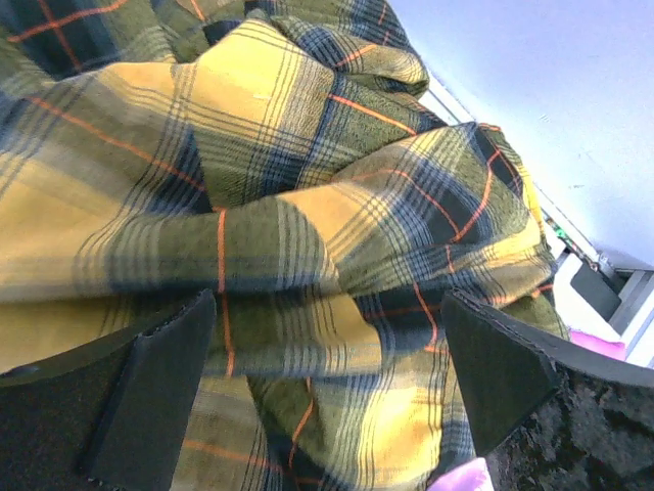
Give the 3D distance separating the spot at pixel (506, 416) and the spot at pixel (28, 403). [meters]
0.100 m
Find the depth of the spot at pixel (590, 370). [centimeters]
7.4 cm
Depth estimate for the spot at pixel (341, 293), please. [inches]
7.7 in
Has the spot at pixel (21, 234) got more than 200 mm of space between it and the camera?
no
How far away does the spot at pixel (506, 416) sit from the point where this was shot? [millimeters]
99 mm
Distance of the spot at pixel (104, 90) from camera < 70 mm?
no
